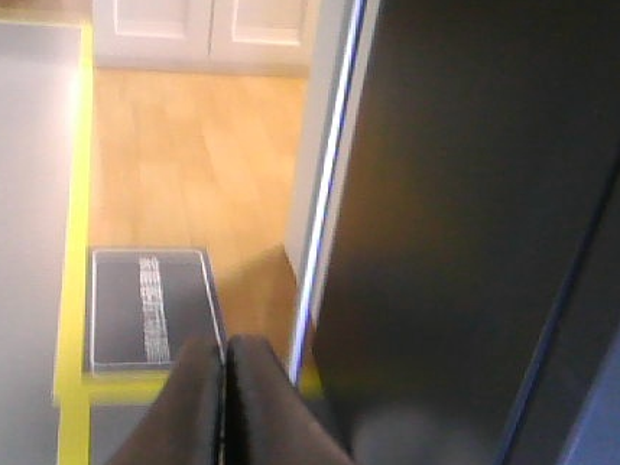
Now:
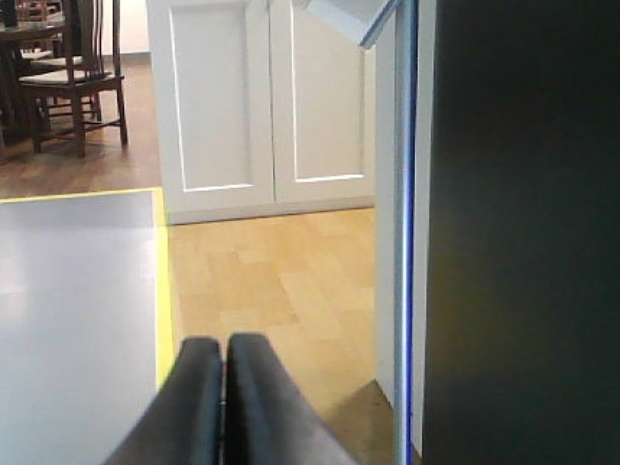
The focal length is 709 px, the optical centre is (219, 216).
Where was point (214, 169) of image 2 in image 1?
[150, 13]
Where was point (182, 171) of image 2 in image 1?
[115, 10]
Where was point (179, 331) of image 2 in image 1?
[97, 177]
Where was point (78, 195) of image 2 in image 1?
[0, 21]
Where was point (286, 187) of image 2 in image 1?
[221, 44]
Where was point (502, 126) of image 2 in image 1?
[453, 7]
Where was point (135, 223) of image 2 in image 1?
[59, 59]
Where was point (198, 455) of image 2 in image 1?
on the gripper
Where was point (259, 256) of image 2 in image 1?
[186, 111]
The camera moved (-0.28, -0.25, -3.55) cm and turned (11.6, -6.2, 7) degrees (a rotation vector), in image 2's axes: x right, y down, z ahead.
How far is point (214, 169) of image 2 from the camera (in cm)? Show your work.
Same point in image 1: (150, 13)
Lens distortion: small
With the camera's turn undone = (150, 13) rotated by (-11.6, 6.2, -7) degrees = (213, 167)
Disparity in y = 167 - 169 = -2 px, too small to triangulate
Estimated depth ≈ 248.8 cm
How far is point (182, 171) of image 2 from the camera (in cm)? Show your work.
Same point in image 1: (115, 10)
Lens distortion: small
With the camera's turn undone = (115, 10) rotated by (-11.6, 6.2, -7) degrees = (180, 169)
Disparity in x = 180 - 182 = -2 px, too small to triangulate
Estimated depth ≈ 248.5 cm
